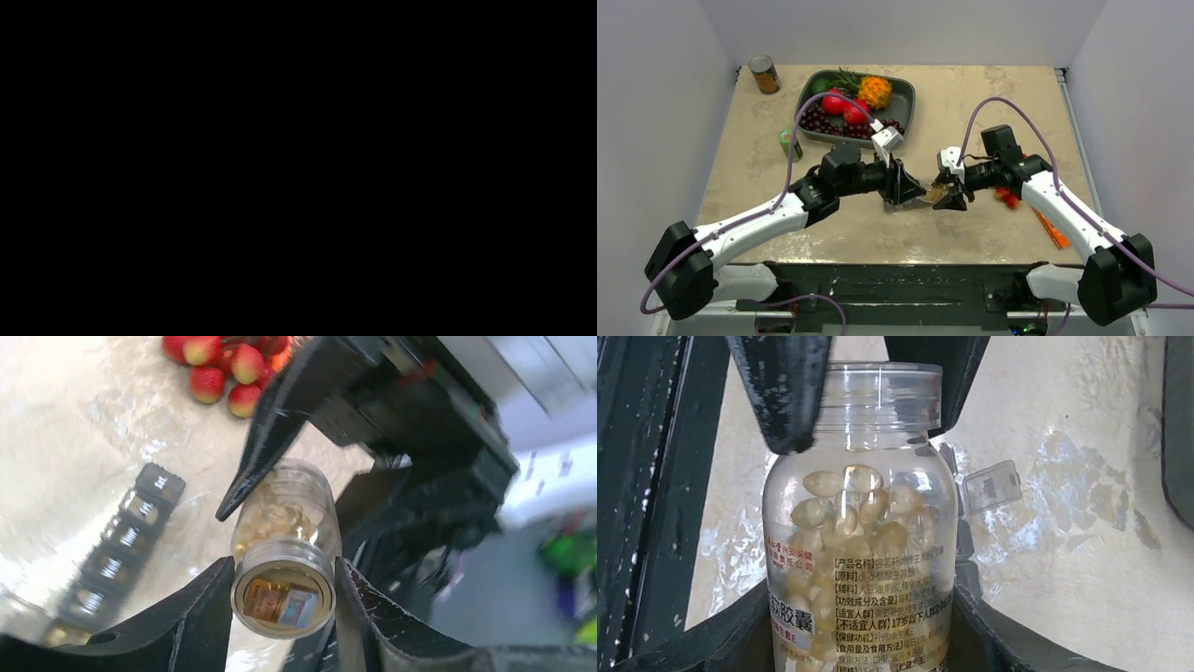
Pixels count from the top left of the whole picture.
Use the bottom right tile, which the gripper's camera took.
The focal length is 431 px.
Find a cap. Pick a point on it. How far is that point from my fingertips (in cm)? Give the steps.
Where the fingertips would meet: pixel (863, 584), depth ≈ 14.9 cm
Cap: pixel (886, 390), depth ≈ 8.9 cm
Ahead = object depth − fingertip depth = 8.9 − 14.9 = -6.0 cm
Right of the fingertips ≈ 0.5 cm
Down from the fingertips ≈ -4.7 cm
Distance = √(ahead² + right² + down²) = √((-6.0)² + 0.5² + (-4.7)²) = 7.6 cm
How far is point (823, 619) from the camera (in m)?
0.098
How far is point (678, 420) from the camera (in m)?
0.335
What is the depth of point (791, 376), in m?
0.077
